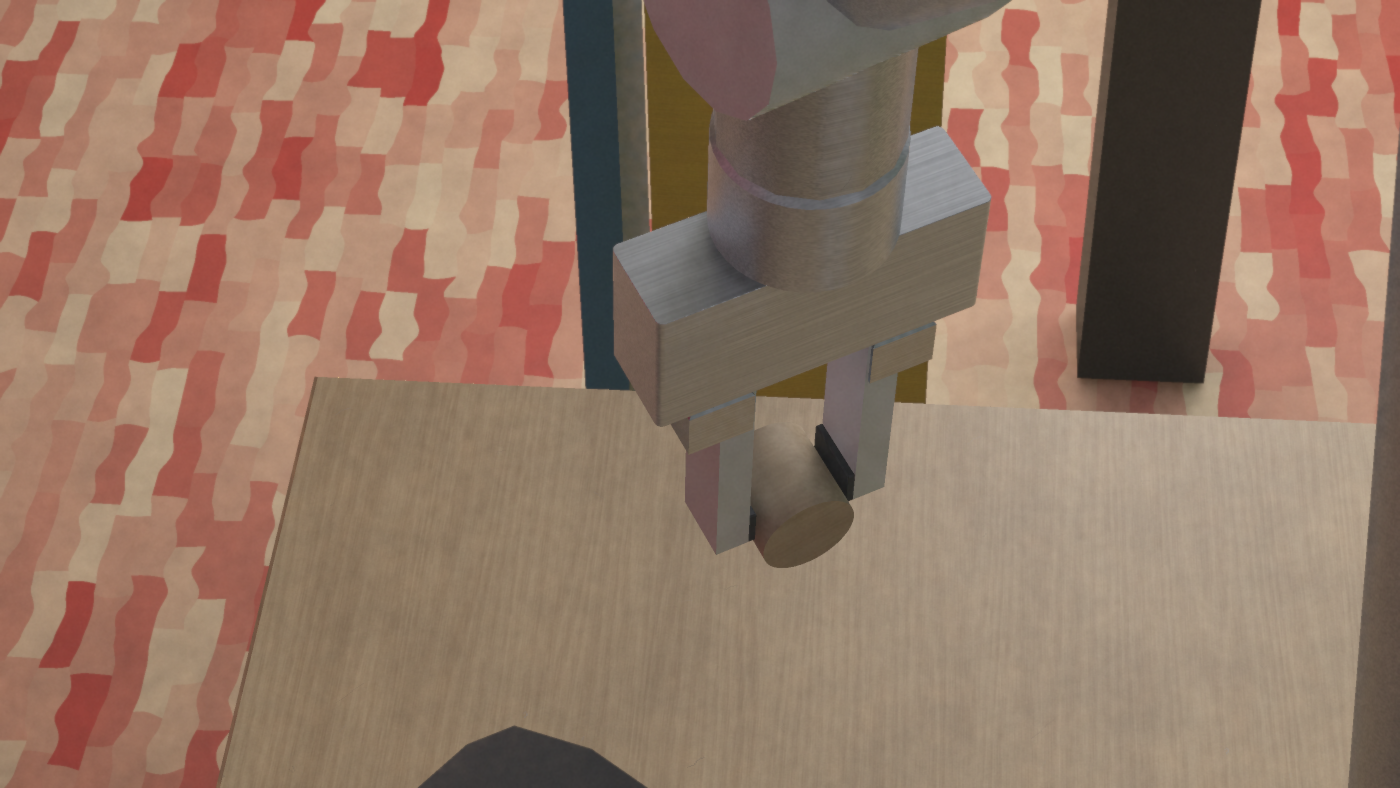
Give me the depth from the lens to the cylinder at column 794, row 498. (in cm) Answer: 91 cm.
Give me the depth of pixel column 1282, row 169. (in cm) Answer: 264 cm.
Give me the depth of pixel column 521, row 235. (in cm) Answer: 259 cm.
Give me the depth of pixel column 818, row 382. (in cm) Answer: 170 cm.
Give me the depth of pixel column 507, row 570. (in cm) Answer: 113 cm.
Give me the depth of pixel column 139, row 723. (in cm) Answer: 221 cm.
